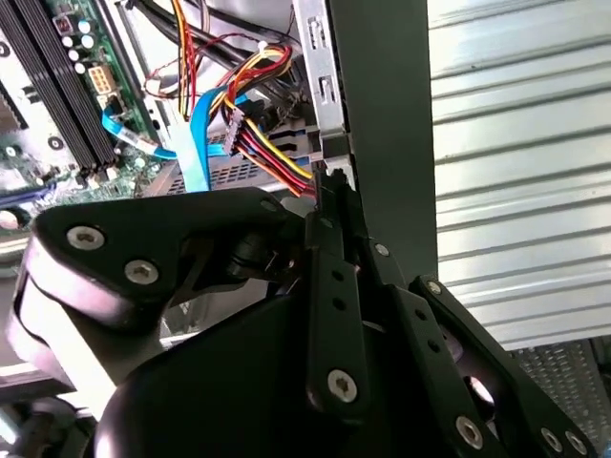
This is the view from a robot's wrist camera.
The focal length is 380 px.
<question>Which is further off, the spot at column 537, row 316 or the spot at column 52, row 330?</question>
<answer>the spot at column 537, row 316</answer>
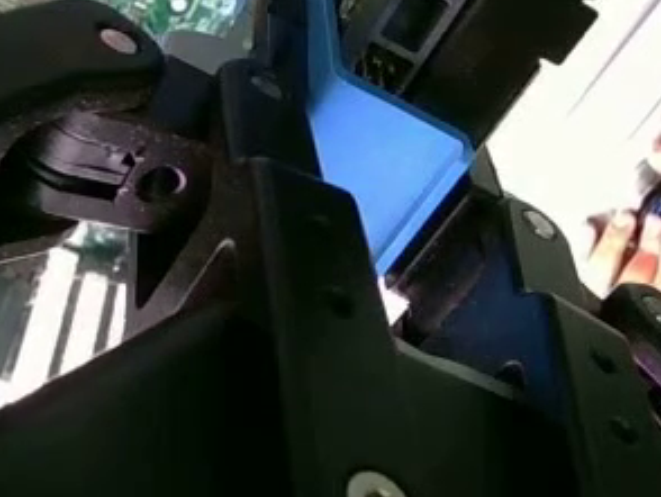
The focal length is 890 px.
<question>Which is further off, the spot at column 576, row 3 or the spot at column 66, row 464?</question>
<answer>the spot at column 576, row 3</answer>
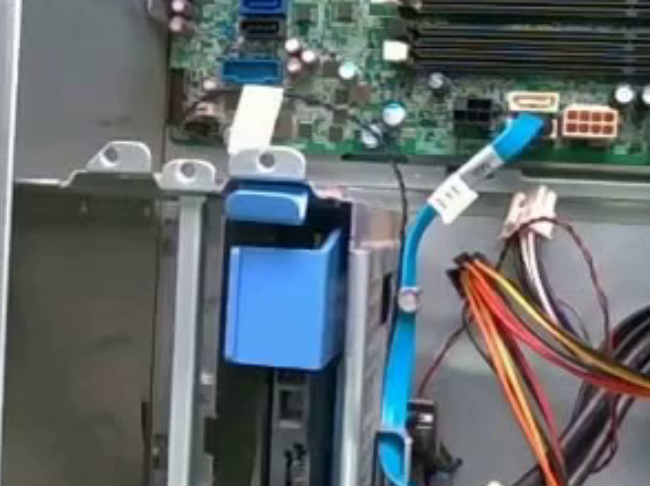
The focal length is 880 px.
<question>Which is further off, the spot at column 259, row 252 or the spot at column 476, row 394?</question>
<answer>the spot at column 476, row 394</answer>
